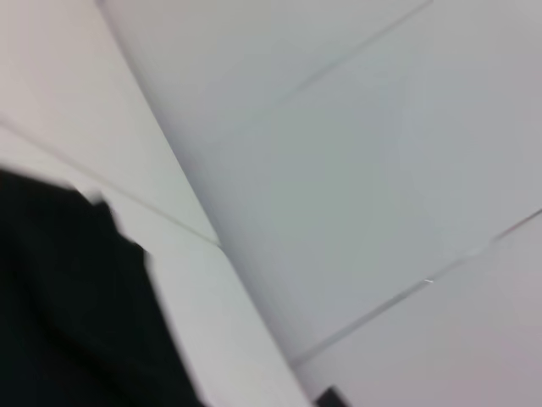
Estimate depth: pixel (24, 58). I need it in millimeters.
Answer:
That's 530 millimeters.
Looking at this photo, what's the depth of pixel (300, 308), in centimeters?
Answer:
Depth: 79.4 centimeters.
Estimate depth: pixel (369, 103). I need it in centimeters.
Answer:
That's 83.3 centimeters.
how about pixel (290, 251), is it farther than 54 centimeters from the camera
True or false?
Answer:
true
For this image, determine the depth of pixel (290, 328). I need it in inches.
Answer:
I'd estimate 31.1 inches.
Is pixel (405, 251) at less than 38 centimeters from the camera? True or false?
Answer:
false
